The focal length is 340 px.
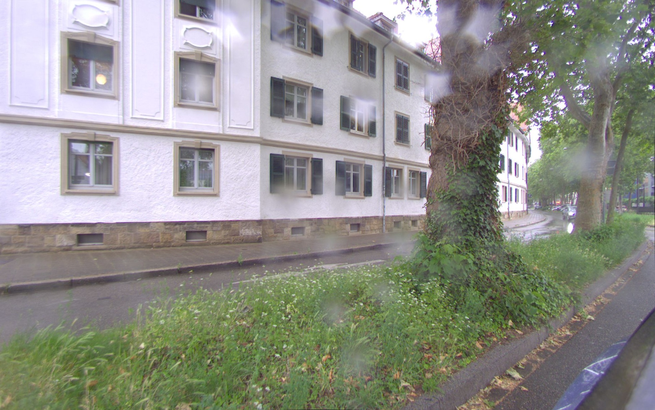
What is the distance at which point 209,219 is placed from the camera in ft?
39.5

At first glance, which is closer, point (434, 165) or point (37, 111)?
point (434, 165)

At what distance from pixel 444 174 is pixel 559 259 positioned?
3.41 m

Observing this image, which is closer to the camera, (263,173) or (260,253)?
(260,253)

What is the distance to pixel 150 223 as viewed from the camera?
11248 millimetres

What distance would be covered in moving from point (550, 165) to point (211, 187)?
7681 centimetres

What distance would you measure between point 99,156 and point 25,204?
2381 millimetres

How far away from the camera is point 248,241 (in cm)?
1252

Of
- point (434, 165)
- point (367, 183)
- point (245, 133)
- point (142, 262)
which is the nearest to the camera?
point (434, 165)

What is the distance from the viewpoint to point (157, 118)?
11.4m

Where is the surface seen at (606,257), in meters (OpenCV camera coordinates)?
(5.84, 1.12, 6.99)

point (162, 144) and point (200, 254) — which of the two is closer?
point (200, 254)

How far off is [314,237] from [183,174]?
227 inches

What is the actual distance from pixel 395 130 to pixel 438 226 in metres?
14.5

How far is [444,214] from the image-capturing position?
4.84m

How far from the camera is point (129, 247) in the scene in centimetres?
1098

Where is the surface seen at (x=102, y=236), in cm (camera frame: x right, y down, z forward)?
(-701, 110, 1078)

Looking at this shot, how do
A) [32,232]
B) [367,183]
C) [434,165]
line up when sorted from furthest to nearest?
[367,183], [32,232], [434,165]

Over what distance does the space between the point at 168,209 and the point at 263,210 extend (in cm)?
336

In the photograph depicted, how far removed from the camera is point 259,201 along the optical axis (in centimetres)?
1282

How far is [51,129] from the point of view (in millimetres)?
10217

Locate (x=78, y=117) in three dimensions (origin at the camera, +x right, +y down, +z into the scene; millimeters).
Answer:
(-7534, -2479, 10448)

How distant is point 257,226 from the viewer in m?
12.7
